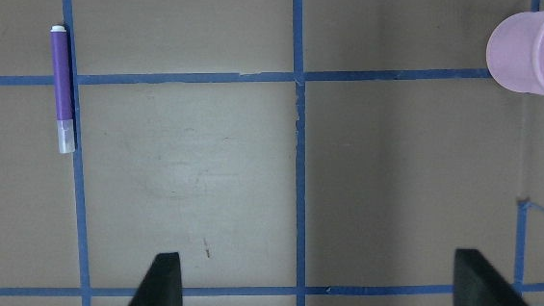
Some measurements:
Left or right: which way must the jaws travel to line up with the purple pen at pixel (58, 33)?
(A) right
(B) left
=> B
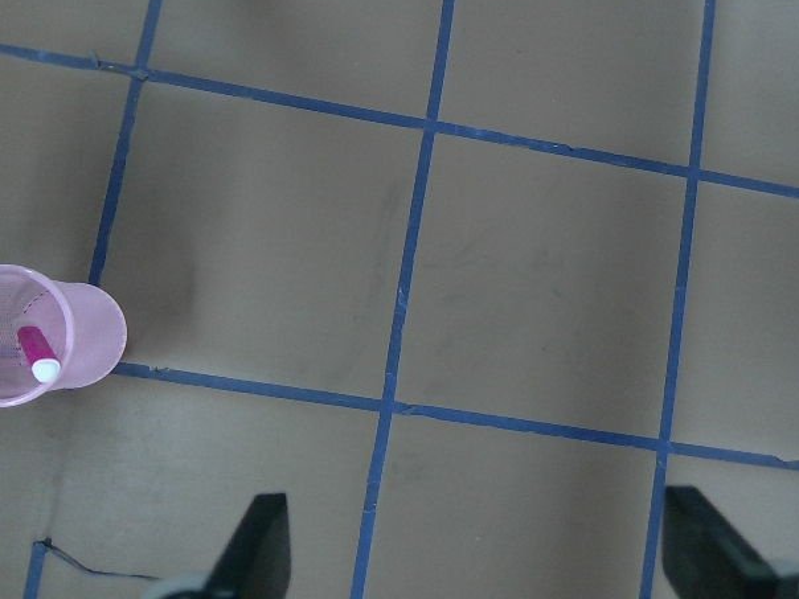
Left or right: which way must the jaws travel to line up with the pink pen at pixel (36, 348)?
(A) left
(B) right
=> A
